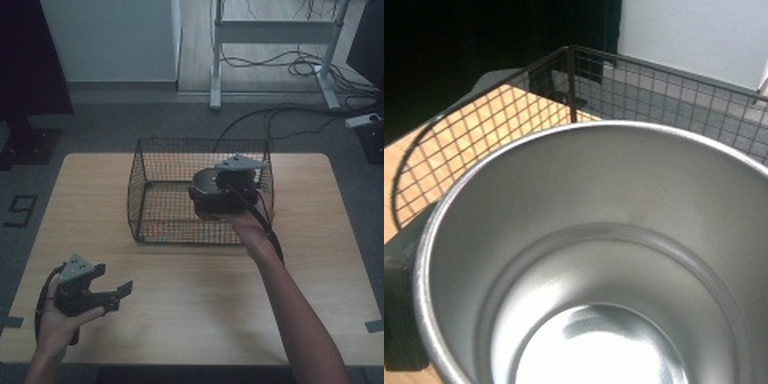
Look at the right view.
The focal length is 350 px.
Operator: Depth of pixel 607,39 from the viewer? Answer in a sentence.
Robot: Pixel 607,39 appears at a camera distance of 66.8 inches.
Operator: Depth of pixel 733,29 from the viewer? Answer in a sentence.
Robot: Pixel 733,29 appears at a camera distance of 59.0 inches.
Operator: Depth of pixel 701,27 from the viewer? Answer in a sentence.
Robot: Pixel 701,27 appears at a camera distance of 61.6 inches.
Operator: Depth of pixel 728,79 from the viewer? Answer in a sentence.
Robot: Pixel 728,79 appears at a camera distance of 64.2 inches.
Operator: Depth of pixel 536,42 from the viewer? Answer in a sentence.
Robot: Pixel 536,42 appears at a camera distance of 62.6 inches.
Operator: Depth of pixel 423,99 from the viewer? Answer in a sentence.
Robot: Pixel 423,99 appears at a camera distance of 52.4 inches.
